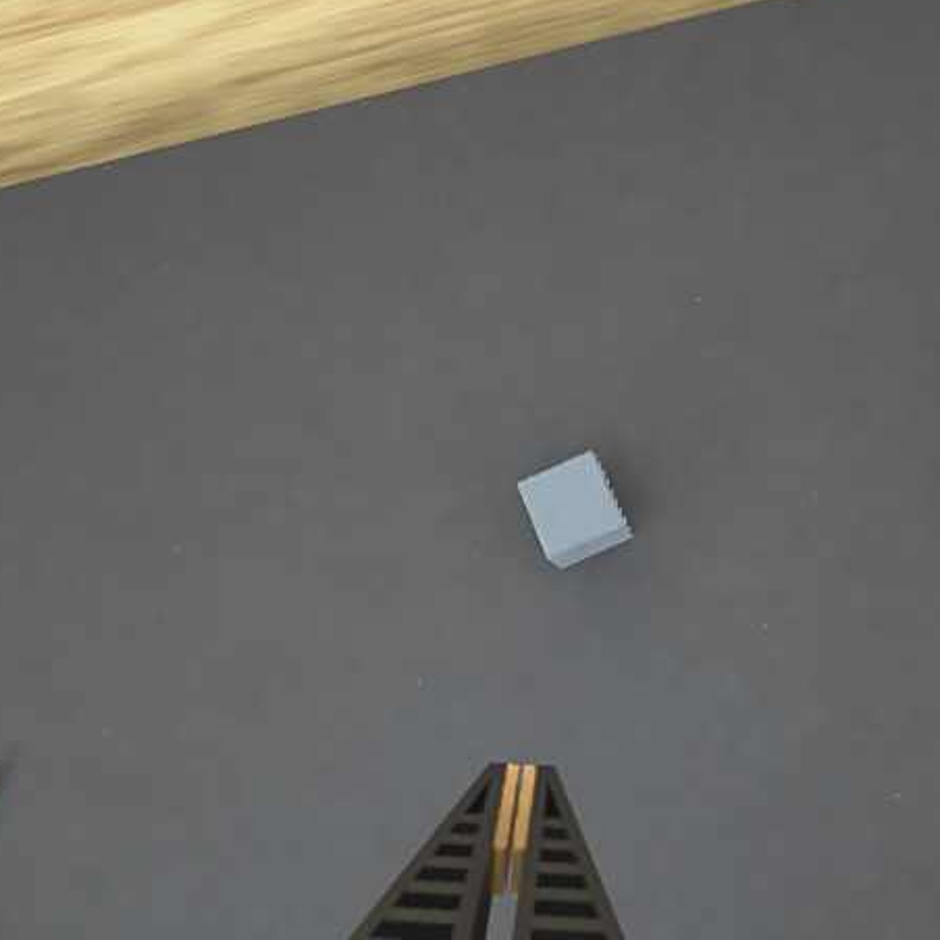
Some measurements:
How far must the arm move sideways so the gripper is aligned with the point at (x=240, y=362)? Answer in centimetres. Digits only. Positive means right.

-19.7

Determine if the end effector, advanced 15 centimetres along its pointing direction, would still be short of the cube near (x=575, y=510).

yes

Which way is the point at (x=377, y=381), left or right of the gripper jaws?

left

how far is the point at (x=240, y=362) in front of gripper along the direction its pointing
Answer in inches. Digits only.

14.4

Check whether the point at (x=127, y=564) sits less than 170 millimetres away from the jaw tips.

no

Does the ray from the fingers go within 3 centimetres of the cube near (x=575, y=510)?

yes

